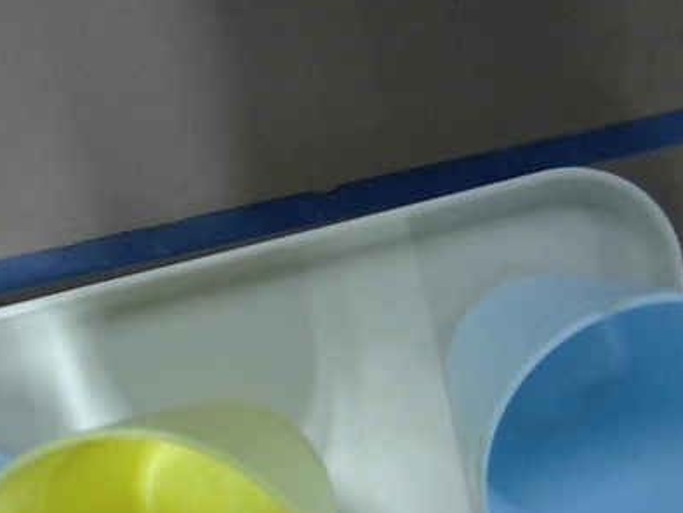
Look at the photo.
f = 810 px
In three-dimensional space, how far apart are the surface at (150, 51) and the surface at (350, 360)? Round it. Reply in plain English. The direct distance between the surface at (150, 51) and the surface at (350, 360) works out to 11 centimetres.
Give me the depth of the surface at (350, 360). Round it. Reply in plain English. The z-distance from the camera to the surface at (350, 360) is 24 centimetres.
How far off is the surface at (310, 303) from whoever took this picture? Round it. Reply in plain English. The surface at (310, 303) sits 24 centimetres from the camera.
